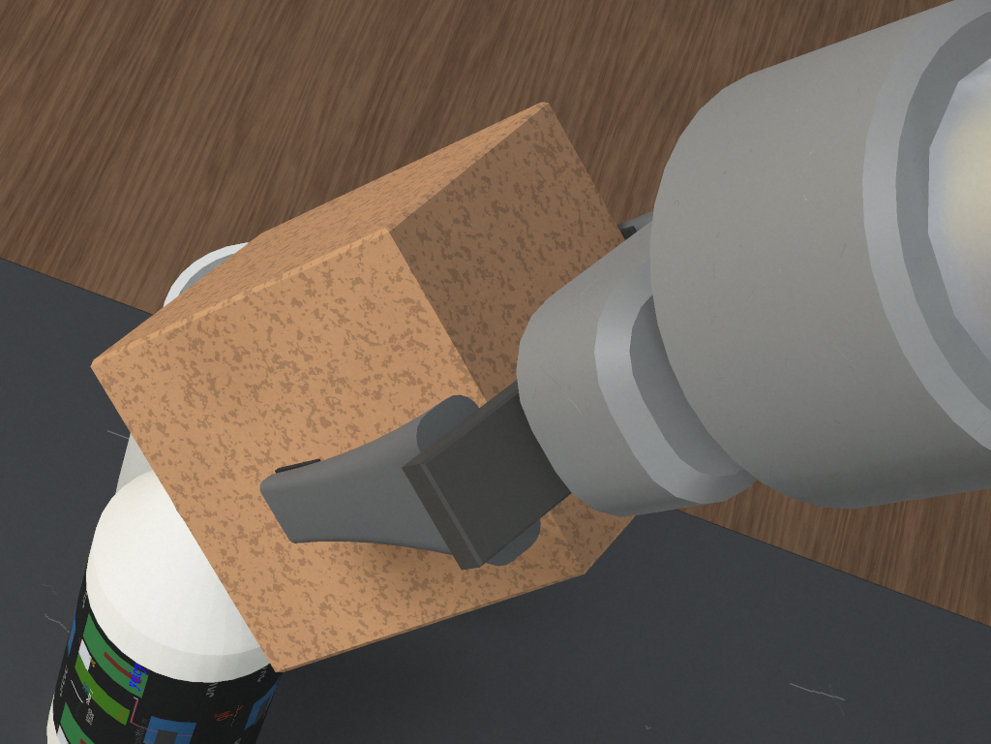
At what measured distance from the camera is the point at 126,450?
2.804 feet

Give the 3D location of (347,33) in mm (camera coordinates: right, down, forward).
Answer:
(-116, -266, 2136)

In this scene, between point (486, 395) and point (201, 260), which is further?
point (201, 260)

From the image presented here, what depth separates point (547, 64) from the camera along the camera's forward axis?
2172 millimetres

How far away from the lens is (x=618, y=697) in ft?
2.862

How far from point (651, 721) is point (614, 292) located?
49.5 centimetres

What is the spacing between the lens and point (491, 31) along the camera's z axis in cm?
217.7

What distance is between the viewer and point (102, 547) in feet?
2.397

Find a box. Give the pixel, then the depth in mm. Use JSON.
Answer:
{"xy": [356, 369], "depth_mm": 466}

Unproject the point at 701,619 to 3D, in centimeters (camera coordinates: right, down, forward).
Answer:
(6.8, 8.2, 89.8)

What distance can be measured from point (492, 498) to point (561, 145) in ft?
0.363

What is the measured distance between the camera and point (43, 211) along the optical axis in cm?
195.9

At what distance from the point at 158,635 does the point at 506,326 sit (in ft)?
0.924

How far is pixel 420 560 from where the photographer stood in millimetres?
478

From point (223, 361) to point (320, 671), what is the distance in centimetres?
38.3

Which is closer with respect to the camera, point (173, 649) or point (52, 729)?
point (173, 649)

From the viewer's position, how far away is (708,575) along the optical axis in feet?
2.983

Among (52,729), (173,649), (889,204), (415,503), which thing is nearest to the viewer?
(889,204)
